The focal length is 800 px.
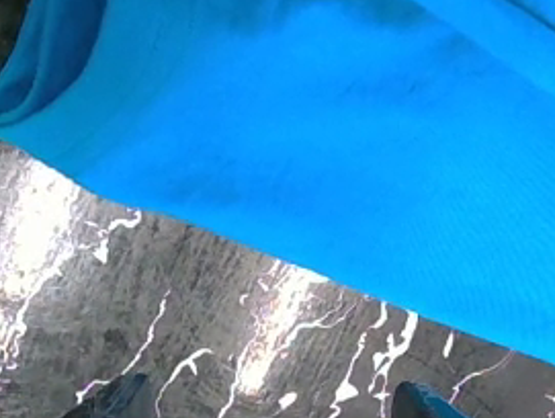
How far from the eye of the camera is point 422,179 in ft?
0.78

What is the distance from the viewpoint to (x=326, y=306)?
24.5cm

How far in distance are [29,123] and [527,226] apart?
159 millimetres

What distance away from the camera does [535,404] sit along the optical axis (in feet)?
0.99

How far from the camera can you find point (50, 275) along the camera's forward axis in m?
0.21

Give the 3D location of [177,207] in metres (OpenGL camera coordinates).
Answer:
(-0.026, 0.000, -0.206)

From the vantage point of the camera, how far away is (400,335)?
0.856ft

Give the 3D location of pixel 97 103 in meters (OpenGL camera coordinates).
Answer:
(-0.040, 0.023, -0.183)

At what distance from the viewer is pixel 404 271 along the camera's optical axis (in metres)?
0.25

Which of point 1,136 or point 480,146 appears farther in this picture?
point 480,146

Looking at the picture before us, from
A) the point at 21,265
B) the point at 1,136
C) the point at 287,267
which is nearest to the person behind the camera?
the point at 1,136

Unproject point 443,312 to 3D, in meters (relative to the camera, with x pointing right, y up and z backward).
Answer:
(0.054, -0.034, -0.258)

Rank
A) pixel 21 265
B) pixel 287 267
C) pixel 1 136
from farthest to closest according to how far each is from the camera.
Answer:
pixel 287 267
pixel 21 265
pixel 1 136

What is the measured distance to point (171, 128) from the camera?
19.8 centimetres

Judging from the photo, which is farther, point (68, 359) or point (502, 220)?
point (502, 220)

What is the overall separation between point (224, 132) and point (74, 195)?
0.135 ft

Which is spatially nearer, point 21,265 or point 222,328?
point 21,265

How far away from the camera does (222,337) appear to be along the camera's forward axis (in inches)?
9.32

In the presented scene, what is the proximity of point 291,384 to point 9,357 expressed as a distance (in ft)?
0.29

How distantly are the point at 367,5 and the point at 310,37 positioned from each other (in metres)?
0.02

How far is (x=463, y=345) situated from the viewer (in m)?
0.27

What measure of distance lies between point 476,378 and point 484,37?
12.8 cm

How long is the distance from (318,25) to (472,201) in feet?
0.25
